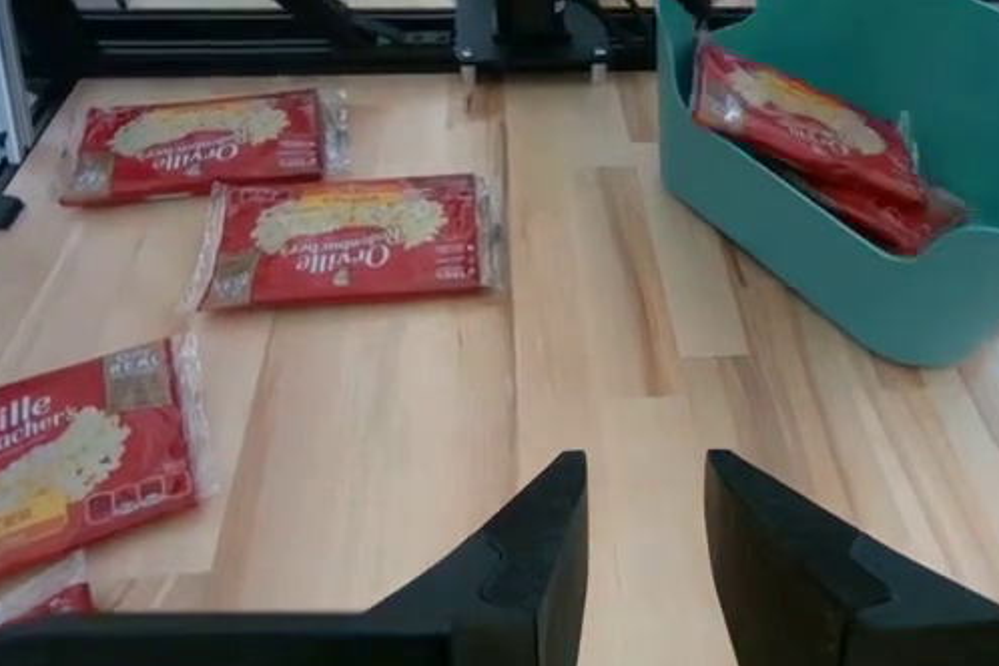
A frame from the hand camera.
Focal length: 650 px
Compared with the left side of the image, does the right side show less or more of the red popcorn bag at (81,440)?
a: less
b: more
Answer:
a
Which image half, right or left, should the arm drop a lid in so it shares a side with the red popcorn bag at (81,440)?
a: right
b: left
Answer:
b
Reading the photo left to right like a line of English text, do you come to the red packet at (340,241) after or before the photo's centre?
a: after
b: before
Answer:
b
